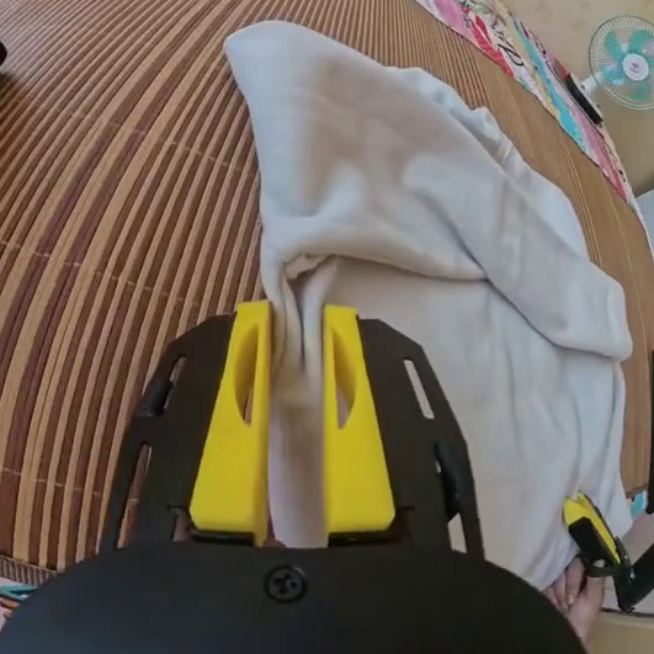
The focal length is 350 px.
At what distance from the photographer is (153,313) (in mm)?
163

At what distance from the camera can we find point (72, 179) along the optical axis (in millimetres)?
155

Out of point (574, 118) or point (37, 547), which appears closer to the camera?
point (37, 547)

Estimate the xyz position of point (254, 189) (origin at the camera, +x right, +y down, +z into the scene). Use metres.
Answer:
(-0.046, -0.088, 0.210)

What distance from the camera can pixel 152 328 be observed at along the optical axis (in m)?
0.161

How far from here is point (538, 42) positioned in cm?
106.4

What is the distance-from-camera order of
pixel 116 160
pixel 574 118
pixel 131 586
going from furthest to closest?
pixel 574 118
pixel 116 160
pixel 131 586

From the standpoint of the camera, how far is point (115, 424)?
0.466ft

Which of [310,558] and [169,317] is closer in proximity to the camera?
[310,558]

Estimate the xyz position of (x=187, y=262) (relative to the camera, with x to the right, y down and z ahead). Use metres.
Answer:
(-0.076, -0.035, 0.178)

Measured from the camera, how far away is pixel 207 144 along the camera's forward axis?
203 mm

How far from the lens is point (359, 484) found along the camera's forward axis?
71 mm

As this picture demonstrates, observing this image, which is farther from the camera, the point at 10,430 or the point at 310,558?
the point at 10,430

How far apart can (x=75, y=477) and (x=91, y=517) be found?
21 mm

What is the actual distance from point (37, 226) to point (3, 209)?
1.03 inches

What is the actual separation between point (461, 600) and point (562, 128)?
1.126m

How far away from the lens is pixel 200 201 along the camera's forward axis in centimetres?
19.1

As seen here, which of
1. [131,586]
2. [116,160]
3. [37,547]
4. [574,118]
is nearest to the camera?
[131,586]

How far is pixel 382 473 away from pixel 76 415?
0.144 metres

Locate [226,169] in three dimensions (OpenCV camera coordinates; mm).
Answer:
(-64, -101, 204)

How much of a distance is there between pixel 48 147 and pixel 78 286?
9.7 cm

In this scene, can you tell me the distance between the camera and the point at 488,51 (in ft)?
2.130

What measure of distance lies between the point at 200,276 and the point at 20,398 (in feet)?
0.369
